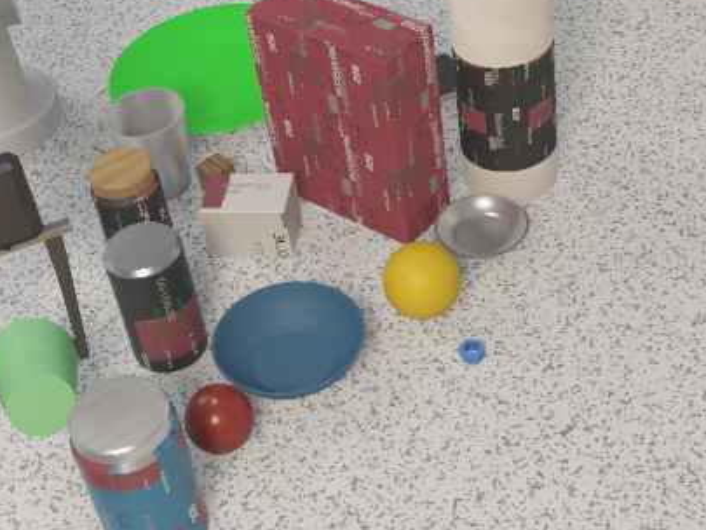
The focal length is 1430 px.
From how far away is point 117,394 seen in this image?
101.5 centimetres

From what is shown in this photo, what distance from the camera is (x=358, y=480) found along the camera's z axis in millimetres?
1113

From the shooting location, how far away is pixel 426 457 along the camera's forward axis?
1.121 meters

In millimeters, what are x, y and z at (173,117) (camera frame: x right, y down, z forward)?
(-174, -142, 1381)

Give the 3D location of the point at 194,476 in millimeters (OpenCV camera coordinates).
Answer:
(-117, 156, 1053)

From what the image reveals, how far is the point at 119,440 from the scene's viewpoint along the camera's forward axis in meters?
0.984

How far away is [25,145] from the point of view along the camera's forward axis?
146.0cm

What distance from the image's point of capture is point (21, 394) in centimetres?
106.1

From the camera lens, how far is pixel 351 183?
1.295 meters

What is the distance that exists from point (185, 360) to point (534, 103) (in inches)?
14.67

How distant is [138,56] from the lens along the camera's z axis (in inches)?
60.87

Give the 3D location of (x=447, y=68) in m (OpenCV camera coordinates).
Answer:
(0.096, -0.200, 1.471)

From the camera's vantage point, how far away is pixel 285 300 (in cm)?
123.5
